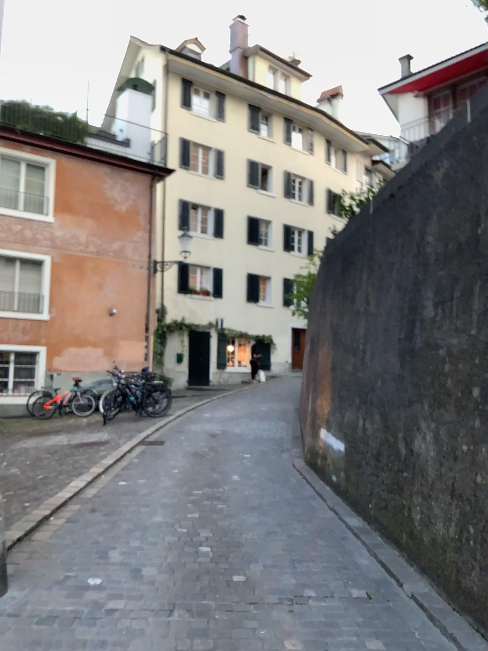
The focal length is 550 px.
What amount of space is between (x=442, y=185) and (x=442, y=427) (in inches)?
64.0

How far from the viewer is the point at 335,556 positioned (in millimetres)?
3729

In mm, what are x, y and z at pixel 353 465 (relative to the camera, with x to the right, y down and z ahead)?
(984, 1310, 4879)

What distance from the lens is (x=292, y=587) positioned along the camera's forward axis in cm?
324

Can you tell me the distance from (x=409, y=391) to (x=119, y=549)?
229 cm

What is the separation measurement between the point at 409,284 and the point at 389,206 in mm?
976

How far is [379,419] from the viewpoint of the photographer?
14.6ft

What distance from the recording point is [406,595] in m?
3.18

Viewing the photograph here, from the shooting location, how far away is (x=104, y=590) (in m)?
3.08

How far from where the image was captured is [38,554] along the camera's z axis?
11.7 ft

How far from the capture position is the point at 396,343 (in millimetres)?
4246

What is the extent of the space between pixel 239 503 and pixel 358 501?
104cm

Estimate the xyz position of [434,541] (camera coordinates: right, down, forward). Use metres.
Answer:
(1.14, 1.33, 3.25)

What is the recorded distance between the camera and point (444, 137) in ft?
12.4

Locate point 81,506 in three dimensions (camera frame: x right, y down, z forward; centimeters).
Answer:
(-139, 161, 470)

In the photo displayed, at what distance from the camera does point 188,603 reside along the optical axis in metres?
2.98
